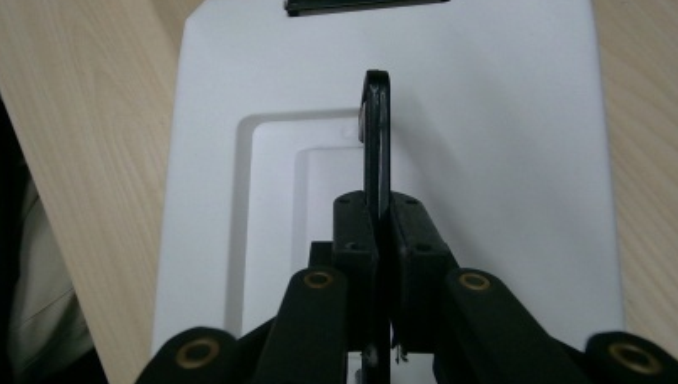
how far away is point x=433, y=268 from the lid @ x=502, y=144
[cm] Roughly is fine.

15

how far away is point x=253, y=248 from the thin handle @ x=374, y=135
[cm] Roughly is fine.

13

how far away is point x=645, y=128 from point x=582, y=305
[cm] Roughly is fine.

11

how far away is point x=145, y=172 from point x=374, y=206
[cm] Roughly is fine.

19

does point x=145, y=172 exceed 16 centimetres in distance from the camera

yes

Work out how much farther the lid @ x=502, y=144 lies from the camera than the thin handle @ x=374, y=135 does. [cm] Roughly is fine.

10

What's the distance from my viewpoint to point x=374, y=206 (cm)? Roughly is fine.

10

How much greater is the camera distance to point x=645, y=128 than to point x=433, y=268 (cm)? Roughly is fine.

14

